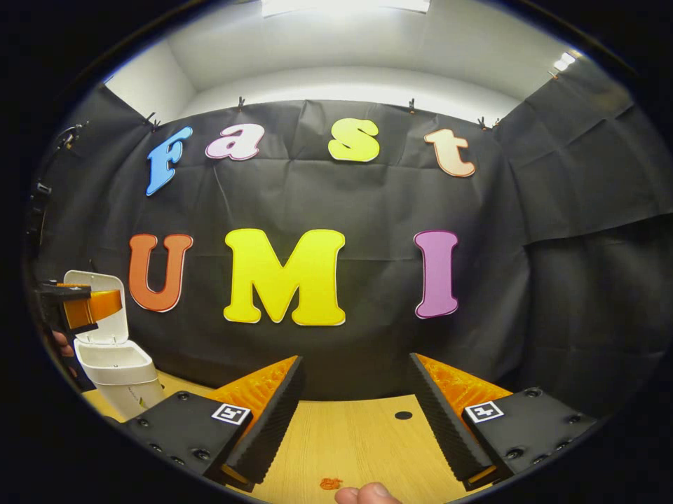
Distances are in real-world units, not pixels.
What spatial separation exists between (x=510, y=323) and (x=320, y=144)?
105.0cm

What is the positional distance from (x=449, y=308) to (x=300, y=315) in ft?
1.531

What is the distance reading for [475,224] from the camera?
707mm

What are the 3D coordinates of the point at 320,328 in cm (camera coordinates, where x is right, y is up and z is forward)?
(-4.9, -24.9, 61.3)

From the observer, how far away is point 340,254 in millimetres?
656

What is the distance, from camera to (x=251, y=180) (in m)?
0.696

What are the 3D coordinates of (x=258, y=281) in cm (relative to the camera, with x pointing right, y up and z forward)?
(-22.9, -9.4, 62.5)

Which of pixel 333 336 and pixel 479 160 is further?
pixel 479 160

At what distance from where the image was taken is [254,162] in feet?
2.343

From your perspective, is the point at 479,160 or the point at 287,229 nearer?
the point at 287,229

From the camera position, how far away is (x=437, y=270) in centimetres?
66.1

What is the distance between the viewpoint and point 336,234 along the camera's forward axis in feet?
2.183

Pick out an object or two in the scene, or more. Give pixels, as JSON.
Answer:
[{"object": "desktop", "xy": [356, 435]}, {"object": "bin", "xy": [117, 378]}]

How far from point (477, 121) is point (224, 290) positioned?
153.5 cm

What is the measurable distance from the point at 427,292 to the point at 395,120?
2.771 feet

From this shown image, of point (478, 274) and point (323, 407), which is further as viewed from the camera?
point (478, 274)

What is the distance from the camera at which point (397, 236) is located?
2.225 feet

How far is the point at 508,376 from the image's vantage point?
1.903ft
